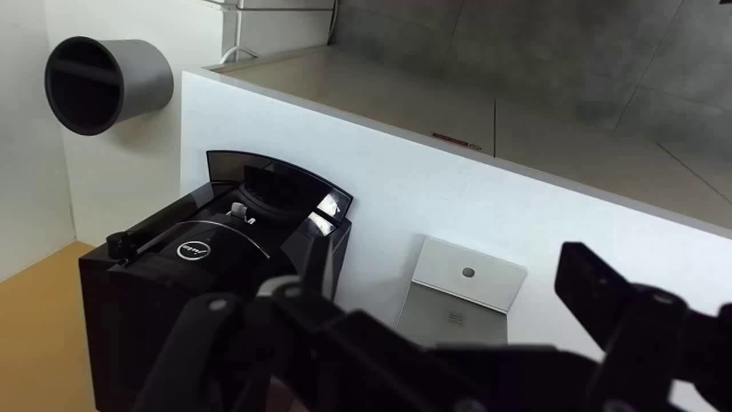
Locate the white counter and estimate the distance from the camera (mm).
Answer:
(401, 166), 700 mm

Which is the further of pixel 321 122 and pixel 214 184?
pixel 214 184

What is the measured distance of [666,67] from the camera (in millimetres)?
1284

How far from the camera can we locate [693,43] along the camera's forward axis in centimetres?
124.6

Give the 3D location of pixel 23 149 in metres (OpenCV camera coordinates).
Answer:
(-0.804, -0.136, 0.981)

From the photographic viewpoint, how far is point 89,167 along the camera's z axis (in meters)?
1.119

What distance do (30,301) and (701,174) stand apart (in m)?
1.634

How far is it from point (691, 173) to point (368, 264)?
80.3 centimetres

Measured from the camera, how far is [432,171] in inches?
27.11

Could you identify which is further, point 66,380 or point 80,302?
point 80,302

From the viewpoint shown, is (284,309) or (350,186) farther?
(350,186)

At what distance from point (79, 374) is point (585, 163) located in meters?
1.137

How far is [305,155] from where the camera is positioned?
73.7 cm

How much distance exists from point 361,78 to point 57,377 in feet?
3.133

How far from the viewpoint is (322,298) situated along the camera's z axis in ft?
0.376

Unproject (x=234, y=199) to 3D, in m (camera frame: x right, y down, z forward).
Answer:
(-0.226, -0.014, 0.711)

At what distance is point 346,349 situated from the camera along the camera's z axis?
86mm

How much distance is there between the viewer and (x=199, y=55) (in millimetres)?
892
